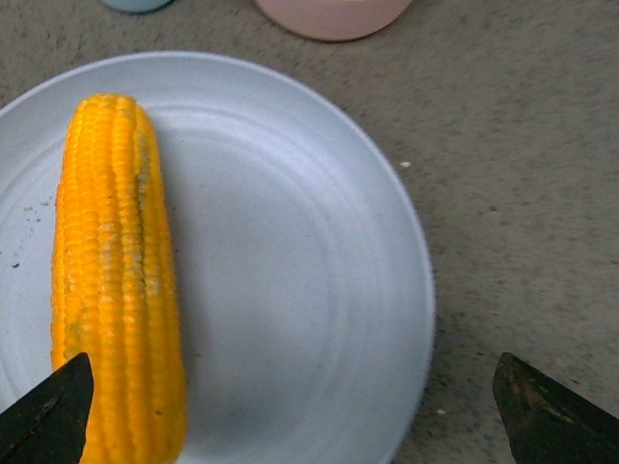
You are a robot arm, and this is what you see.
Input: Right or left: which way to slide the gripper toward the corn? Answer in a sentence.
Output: The lateral correction needed for the corn is to the left.
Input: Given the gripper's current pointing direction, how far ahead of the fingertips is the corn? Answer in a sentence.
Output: Along the gripper's pointing direction, the corn lies ahead of the fingertips by 7.3 centimetres.
